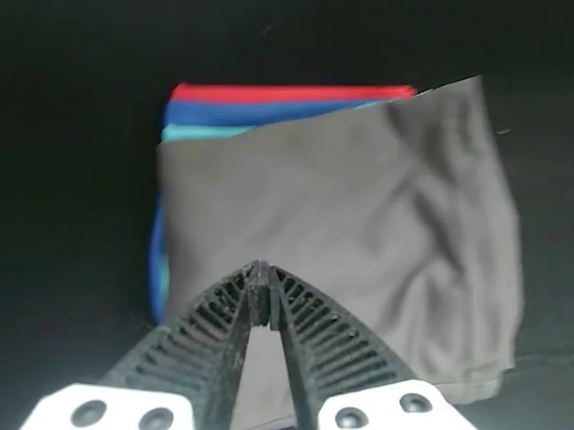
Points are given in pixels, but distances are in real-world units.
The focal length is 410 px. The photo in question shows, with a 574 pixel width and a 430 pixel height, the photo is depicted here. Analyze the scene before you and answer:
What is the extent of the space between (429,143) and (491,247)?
0.261 feet

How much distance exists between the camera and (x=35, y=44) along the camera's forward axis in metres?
0.288

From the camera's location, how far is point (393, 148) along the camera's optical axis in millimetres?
280

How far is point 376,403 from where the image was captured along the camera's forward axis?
0.077 m

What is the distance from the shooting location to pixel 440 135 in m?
0.282

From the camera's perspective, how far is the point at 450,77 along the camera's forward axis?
29.7 cm

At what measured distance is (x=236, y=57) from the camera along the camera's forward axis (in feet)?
0.960

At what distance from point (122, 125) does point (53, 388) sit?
17.1 cm

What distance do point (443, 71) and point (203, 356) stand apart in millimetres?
278

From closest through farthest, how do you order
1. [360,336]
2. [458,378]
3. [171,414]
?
1. [171,414]
2. [360,336]
3. [458,378]

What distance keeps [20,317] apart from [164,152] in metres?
0.136

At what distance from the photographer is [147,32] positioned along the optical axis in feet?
0.962

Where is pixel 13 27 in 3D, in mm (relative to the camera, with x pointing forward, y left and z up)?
(290, 195, 134)

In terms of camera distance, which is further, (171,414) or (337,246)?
(337,246)

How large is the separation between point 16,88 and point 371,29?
0.253 metres

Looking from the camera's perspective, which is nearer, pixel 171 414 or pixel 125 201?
pixel 171 414

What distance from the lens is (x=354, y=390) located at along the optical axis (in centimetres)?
8.2

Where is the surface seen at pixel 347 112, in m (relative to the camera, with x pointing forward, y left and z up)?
(0.279, -0.041, 0.069)

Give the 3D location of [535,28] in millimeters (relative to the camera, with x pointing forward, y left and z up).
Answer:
(306, -184, 138)

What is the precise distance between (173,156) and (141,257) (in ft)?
0.224

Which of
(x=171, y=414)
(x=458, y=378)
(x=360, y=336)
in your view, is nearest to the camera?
(x=171, y=414)

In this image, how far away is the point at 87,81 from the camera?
285mm

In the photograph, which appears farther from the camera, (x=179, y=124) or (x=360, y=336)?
(x=179, y=124)
